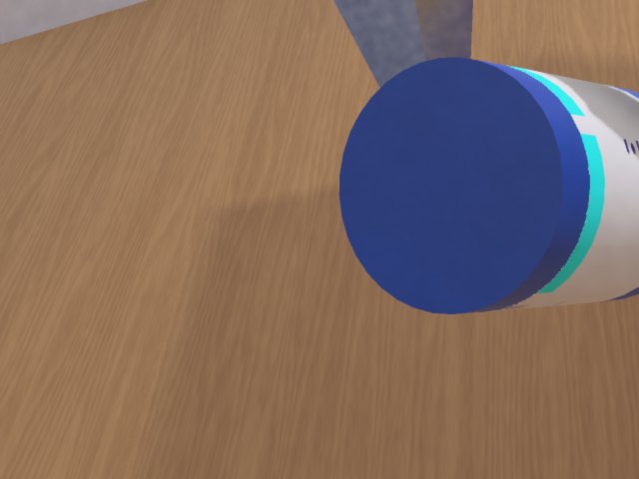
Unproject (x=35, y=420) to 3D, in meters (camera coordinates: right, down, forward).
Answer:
(-0.438, 0.280, 2.332)

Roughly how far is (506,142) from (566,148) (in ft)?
0.048

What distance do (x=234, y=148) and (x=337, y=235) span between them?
1.519 feet

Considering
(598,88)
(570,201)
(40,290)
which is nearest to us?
(570,201)

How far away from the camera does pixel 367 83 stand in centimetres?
300.3

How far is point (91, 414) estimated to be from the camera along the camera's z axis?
230.3 centimetres

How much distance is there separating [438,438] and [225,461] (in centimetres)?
30.8

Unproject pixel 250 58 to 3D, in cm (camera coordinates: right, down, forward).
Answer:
(-15.0, -39.2, 327.1)

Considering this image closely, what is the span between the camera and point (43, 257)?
2770mm

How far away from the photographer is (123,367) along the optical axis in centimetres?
238.8

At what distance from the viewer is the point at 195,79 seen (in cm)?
325.9

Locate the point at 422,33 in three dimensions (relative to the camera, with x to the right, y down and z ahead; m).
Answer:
(0.030, -0.060, 0.441)

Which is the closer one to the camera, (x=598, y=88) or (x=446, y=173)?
(x=446, y=173)

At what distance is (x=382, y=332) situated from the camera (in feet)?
7.444

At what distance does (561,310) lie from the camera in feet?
7.184

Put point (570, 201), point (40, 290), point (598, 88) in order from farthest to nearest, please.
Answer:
point (40, 290) > point (598, 88) > point (570, 201)

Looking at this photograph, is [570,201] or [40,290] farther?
[40,290]

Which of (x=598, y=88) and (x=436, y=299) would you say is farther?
(x=598, y=88)

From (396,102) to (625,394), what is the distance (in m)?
1.674

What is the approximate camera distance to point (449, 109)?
0.375 metres

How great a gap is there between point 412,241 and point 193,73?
2.946m

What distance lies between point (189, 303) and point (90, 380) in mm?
217

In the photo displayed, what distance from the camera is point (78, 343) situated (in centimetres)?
248.5
